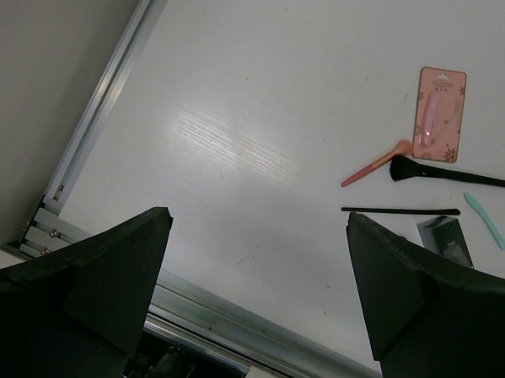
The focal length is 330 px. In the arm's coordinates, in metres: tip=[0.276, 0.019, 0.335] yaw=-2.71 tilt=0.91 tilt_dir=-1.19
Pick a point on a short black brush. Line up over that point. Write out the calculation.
Short black brush: at (403, 168)
Where the gripper would land: (251, 198)
Offset right in the image: about 0.220 m
Offset up in the image: about 0.044 m
Image right, in the arm's axes = (cos(yaw), sin(yaw)) = (cos(-2.71), sin(-2.71)) = (-0.908, -0.418)
Image up, in the arm's axes = (-sin(yaw), cos(yaw)) = (0.418, -0.908)
Move = offset right * image right + offset up * image up = 0.220 * (-0.908, -0.418) + 0.044 * (0.418, -0.908) = (-0.181, -0.132) m
Goal = tip + move = (0.276, 0.019) + (-0.181, -0.132) = (0.095, -0.113) m
Length of the move = sqrt((-0.181)^2 + (-0.132)^2) = 0.224 m
Lined up before the move (within 0.02 m)? 0.224 >= 0.02, so no
